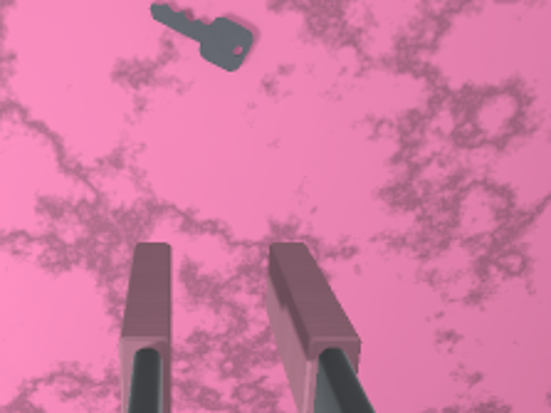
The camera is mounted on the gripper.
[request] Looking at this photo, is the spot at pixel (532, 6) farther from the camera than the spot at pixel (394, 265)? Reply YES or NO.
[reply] NO
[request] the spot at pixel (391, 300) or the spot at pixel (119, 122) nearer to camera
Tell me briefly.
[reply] Closer: the spot at pixel (119, 122)
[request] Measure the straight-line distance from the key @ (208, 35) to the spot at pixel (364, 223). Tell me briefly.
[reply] approx 11.5 centimeters
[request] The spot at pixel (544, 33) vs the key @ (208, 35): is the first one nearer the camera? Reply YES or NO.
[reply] NO
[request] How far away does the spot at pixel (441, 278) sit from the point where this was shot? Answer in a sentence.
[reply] It's roughly 27.4 centimeters from the lens.
